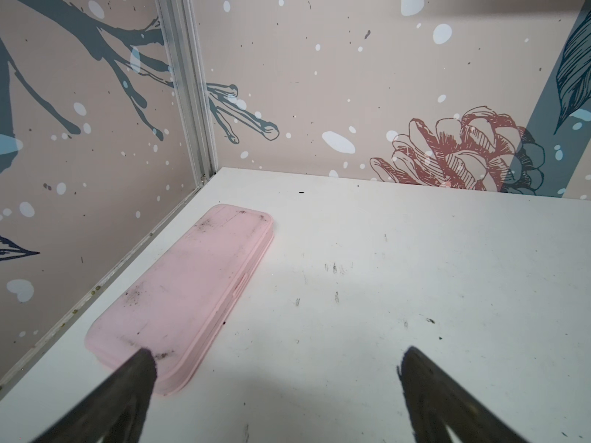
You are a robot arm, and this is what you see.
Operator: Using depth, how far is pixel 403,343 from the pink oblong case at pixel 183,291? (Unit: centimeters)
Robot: 20 cm
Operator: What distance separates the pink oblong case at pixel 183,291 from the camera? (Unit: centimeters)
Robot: 22 cm
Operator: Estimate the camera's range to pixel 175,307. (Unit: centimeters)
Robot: 21 cm
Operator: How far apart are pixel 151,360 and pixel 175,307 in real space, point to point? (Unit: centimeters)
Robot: 12 cm
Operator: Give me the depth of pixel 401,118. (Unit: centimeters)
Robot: 43 cm
